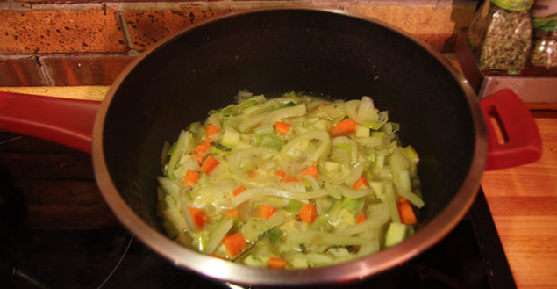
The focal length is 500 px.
Q: Which of the pot rim located at 313,273 and the point at 416,155 is at the greater distance from the camera?
A: point at 416,155
Q: Does the red plastic handle located at 510,131 fall at a range of less than 300 mm from the camera? Write 1 for yes and 0 for no.
A: 0
Q: I'd like the distance from the camera to the point at 89,13. Use mm. A rough figure will do. Just the number.
A: 566
